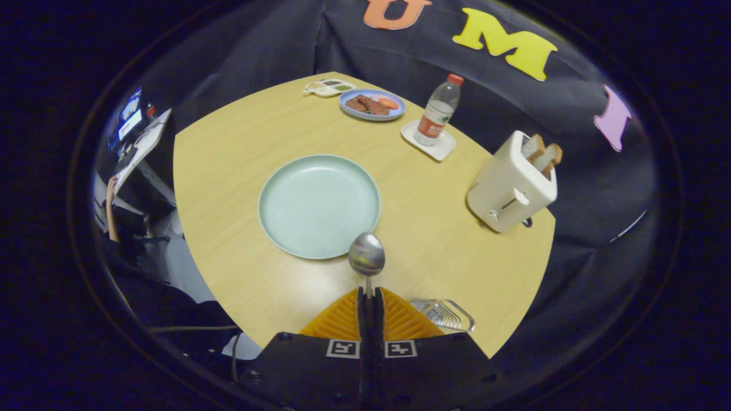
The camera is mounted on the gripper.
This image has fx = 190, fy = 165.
How far do you reckon the spoon @ (366, 256) is from the white toaster @ (512, 181)? Answer in a sentence.
Answer: The distance is about 10.7 inches.
Is the pale green plate @ (319, 206) or the white coaster @ (441, 150) the nearer one? Answer in a sentence.
Answer: That would be the pale green plate.
Please tell me the depth of the spoon @ (366, 256) as seen from the camera. Answer in a sentence.
Answer: The spoon @ (366, 256) sits about 6.2 inches away.
What distance is the point at (279, 188) from the camera at? Answer in a sentence.
Answer: That's 12.6 inches.
Camera-to-white toaster @ (512, 181) range? Answer in a sentence.
Answer: I'd say 9.5 inches.
From this vantage point, how far off is the blue plate @ (372, 104)? Tell me briefly.
Answer: Roughly 18.5 inches from the viewpoint.
Which sits closer to the camera, the point at (373, 107) or the small white divided dish @ (328, 86), in this frame? Tell me briefly.
Answer: Looks like the point at (373, 107).
What is the distance between the point at (279, 188) and the white coaster @ (441, 150), measured point to point? Tell me briefly.
Answer: Just about 15.2 inches.
